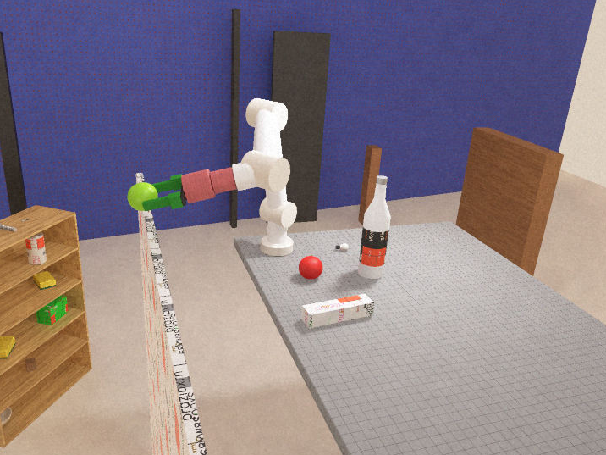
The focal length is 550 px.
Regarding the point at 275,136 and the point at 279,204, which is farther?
the point at 279,204

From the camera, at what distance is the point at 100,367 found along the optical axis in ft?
8.575

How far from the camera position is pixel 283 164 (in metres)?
1.251

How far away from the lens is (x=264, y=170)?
122.2cm

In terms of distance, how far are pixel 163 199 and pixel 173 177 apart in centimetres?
9.1

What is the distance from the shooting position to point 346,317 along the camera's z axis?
1.388 m

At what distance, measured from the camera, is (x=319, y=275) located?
1.580m

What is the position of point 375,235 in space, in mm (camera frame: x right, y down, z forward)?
(207, 22, 1565)

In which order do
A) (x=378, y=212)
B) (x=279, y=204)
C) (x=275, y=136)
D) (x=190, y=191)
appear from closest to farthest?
(x=190, y=191) < (x=275, y=136) < (x=378, y=212) < (x=279, y=204)

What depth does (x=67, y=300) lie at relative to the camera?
8.138ft

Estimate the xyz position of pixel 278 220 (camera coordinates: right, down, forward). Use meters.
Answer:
(-0.076, -0.021, 1.672)

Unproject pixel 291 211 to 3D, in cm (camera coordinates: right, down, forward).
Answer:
(-3.5, -5.0, 169.4)

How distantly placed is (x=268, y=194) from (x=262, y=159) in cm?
42.0

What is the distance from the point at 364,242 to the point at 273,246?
11.51 inches

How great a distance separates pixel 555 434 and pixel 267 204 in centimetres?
99.2

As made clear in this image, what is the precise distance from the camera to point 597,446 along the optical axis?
1.035 metres

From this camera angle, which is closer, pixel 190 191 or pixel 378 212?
pixel 190 191

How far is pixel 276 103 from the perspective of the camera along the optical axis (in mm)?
1496

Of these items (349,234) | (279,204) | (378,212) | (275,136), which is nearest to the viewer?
(275,136)

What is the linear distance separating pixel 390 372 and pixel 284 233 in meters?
0.646

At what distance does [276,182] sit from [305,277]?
0.415 m

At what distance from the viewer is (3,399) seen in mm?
2135
